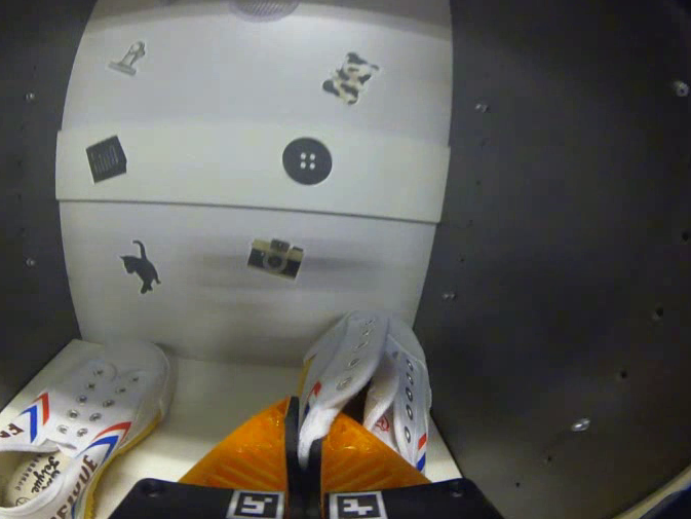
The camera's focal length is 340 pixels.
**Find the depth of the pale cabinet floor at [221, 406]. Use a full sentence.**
The pale cabinet floor at [221, 406] is at a depth of 22.8 centimeters.

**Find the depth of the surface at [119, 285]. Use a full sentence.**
The surface at [119, 285] is at a depth of 25.5 centimeters.

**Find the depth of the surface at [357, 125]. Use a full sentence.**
The surface at [357, 125] is at a depth of 24.4 centimeters.

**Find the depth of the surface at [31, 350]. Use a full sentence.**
The surface at [31, 350] is at a depth of 17.7 centimeters.

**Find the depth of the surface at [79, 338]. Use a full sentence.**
The surface at [79, 338] is at a depth of 26.1 centimeters.

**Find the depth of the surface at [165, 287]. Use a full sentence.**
The surface at [165, 287] is at a depth of 26.2 centimeters.

